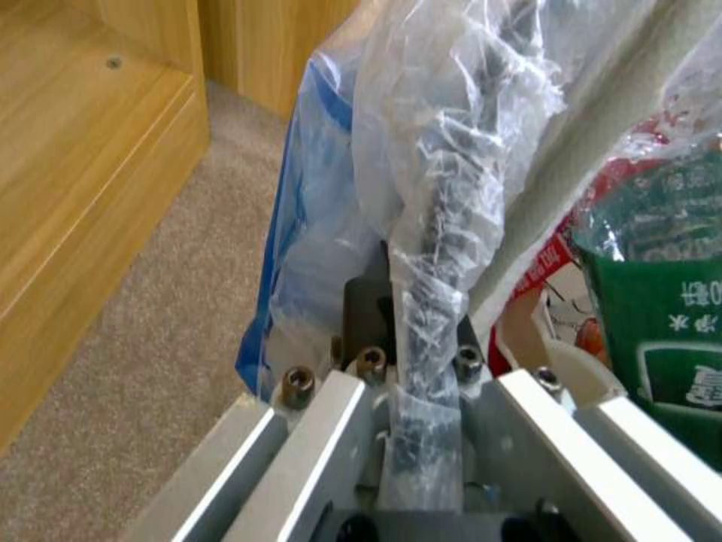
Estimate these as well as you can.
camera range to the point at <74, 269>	31 centimeters
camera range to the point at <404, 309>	10 centimeters
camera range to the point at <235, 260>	42 centimeters
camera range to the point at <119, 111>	36 centimeters
